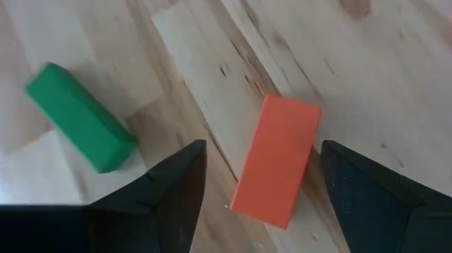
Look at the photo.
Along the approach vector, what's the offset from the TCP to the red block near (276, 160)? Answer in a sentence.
The remaining forward travel before the fingers are even with the red block near (276, 160) is 19 mm.
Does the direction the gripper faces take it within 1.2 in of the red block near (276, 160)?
yep
